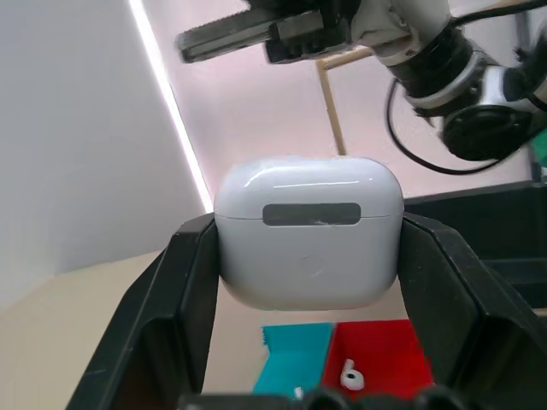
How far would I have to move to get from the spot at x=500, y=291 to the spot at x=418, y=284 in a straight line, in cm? 2.1
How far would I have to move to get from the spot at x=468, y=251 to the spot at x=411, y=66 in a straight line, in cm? 23.5
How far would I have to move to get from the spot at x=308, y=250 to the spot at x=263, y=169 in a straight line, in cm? 2.4
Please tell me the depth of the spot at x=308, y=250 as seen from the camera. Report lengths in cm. 8.9
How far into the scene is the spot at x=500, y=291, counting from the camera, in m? 0.062
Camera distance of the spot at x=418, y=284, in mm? 82
